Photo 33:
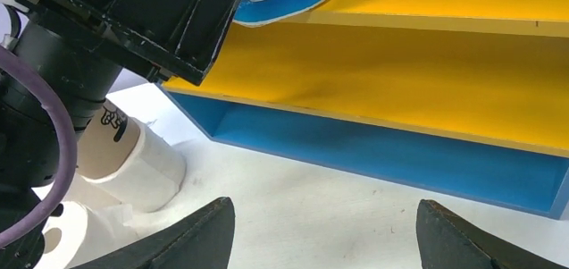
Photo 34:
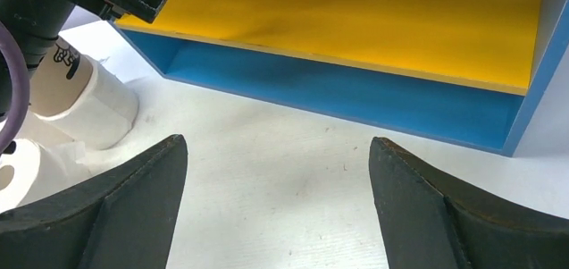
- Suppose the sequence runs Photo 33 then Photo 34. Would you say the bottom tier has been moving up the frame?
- yes
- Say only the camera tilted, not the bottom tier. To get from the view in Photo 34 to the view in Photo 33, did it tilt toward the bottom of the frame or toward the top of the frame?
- toward the top of the frame
